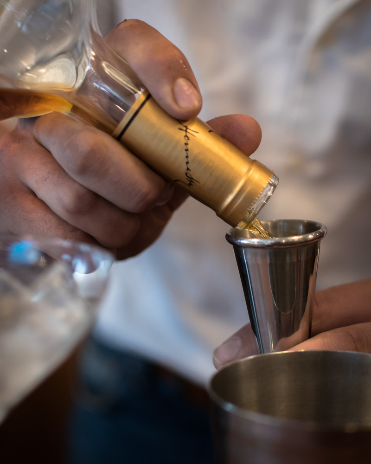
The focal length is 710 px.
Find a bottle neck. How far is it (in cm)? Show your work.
Position in the image: (105, 88)
Edges: (103, 129), (104, 39)
Size in the image = sqrt((104 - 103)^2 + (129 - 39)^2) = 90 px
Physical size: about 4.1 cm
Distance = focal length * physical size / size in the image = 710 * 4.1 / 90 = 32.3 cm
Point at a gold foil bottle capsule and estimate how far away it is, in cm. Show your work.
Position in the image: (197, 161)
Edges: (125, 115), (264, 203)
Size in the image = sqrt((264 - 125)^2 + (203 - 115)^2) = 165 px
Physical size: about 6.9 cm
Distance = focal length * physical size / size in the image = 710 * 6.9 / 165 = 29.7 cm
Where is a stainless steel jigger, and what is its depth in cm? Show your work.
Position in the image: (278, 280)
Edges: (278, 350), (279, 219)
Size in the image = sqrt((279 - 278)^2 + (350 - 219)^2) = 131 px
Physical size: about 5.6 cm
Distance = focal length * physical size / size in the image = 710 * 5.6 / 131 = 30.4 cm
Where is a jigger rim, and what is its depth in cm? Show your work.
Position in the image: (287, 240)
Edges: (226, 239), (326, 229)
Size in the image = sqrt((326 - 226)^2 + (239 - 229)^2) = 100 px
Physical size: about 4.2 cm
Distance = focal length * physical size / size in the image = 710 * 4.2 / 100 = 29.8 cm
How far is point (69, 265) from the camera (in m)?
0.27
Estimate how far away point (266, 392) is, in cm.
26.0
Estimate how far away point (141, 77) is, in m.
0.32
